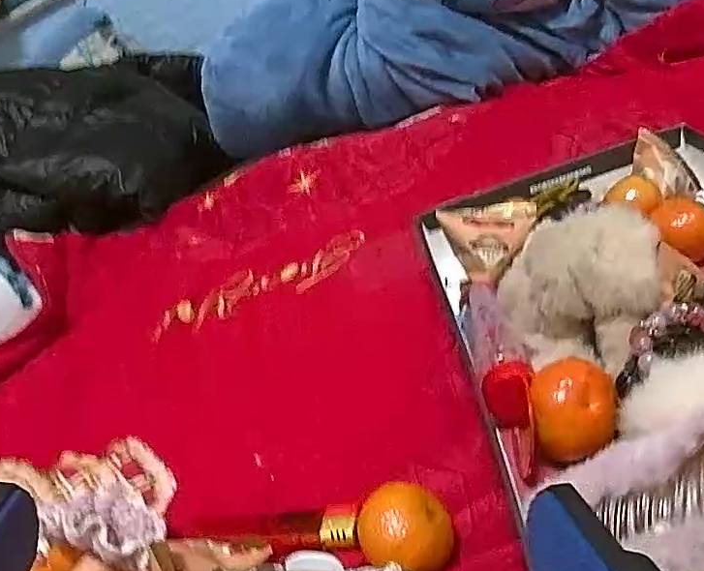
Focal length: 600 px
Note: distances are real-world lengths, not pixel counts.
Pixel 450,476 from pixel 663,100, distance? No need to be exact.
roughly 400mm
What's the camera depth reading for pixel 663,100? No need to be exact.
roughly 458mm
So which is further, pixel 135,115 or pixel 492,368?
pixel 135,115
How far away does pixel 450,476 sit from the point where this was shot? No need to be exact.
roughly 246mm
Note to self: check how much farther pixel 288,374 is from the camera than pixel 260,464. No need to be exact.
roughly 65mm
